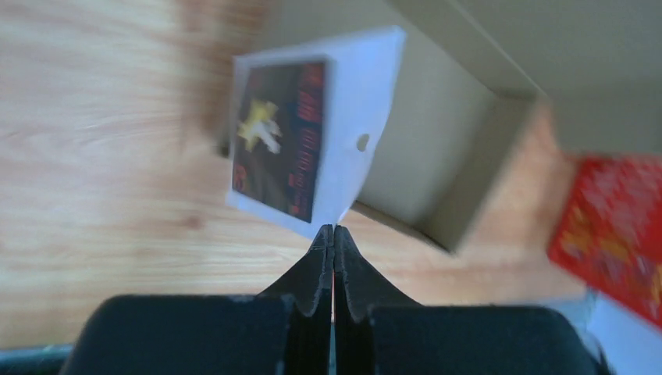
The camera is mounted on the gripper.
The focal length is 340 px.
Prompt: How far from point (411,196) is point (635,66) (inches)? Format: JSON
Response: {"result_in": 8.4}

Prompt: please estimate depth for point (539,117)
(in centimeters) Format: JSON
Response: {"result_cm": 45.0}

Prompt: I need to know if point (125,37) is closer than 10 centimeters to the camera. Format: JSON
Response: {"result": false}

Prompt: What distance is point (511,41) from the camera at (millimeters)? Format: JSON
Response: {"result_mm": 271}

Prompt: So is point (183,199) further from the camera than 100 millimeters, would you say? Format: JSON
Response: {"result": true}

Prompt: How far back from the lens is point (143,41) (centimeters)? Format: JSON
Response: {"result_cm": 23.8}

